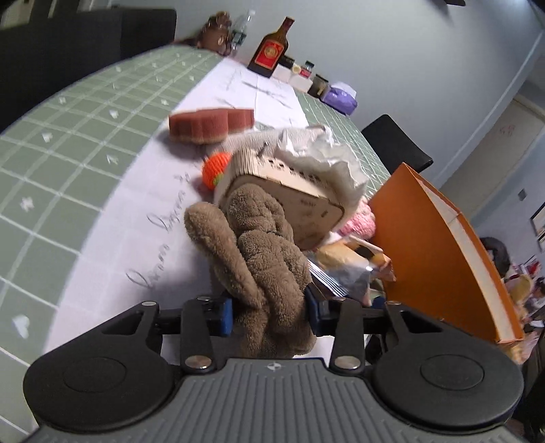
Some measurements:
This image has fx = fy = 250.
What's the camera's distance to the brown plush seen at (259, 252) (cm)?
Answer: About 13.9 cm.
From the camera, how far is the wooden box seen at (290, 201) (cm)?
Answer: The depth is 22.2 cm.
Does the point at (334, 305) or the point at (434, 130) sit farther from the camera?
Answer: The point at (434, 130) is more distant.
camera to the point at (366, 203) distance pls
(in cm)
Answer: The point at (366, 203) sits about 38.1 cm away.
